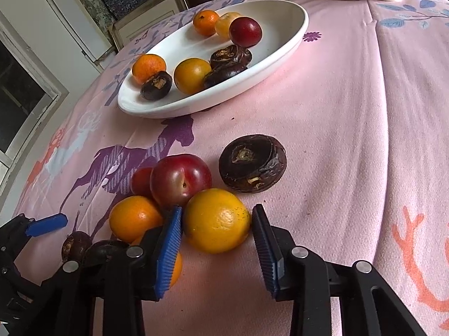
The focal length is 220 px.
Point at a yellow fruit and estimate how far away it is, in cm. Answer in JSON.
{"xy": [215, 219], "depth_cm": 10.5}
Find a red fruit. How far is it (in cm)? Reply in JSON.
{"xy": [177, 177], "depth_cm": 13.0}
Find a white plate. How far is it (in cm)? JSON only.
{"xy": [283, 20], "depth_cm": 23.4}
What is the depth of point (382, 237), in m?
0.083
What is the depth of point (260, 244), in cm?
9.2
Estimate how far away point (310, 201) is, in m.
0.116
